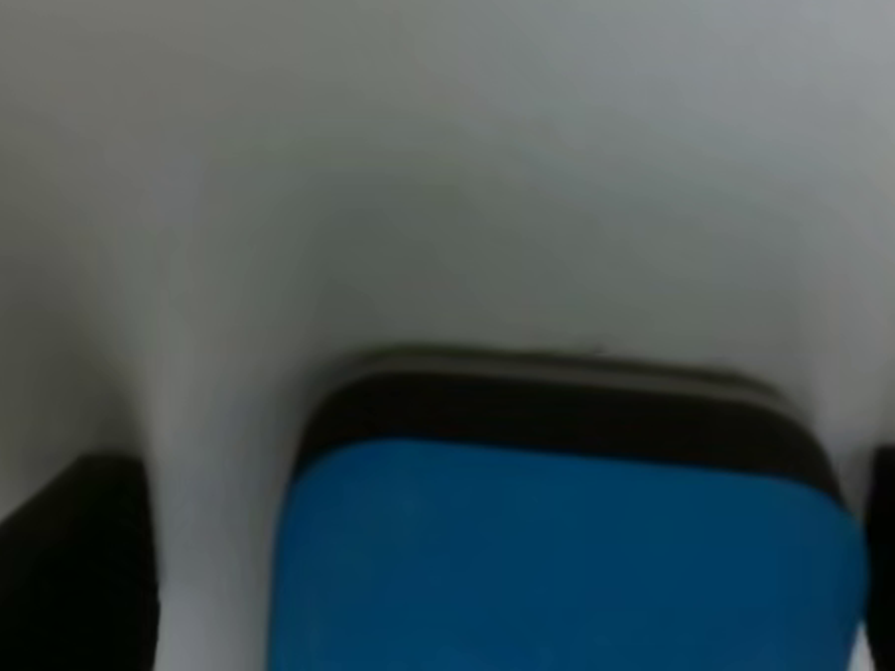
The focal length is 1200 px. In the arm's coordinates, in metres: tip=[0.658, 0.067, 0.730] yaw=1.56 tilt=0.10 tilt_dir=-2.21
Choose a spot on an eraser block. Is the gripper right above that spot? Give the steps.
Eraser block: at (562, 548)
Where the gripper would land: (501, 494)
Gap right in the picture ≈ 0.006 m
Gap up in the picture ≈ 0.011 m, after correcting for the viewing angle (in raw pixels, the point is below the landing spot)
Picture right, in the arm's axes = (cos(yaw), sin(yaw)) = (cos(1.56), sin(1.56)) = (0.011, 1.000)
Picture up, in the arm's axes = (-sin(yaw), cos(yaw)) = (-1.000, 0.011)
Move = gap right * picture right + gap up * picture up = 0.006 * (0.011, 1.000) + 0.011 * (-1.000, 0.011) = (-0.011, 0.006) m
Goal = tip + move = (0.658, 0.067) + (-0.011, 0.006) = (0.647, 0.073) m
Distance to move = sqrt((-0.011)^2 + 0.006^2) = 0.013 m
Lined up (within 0.02 m)? 0.013 < 0.02, so yes
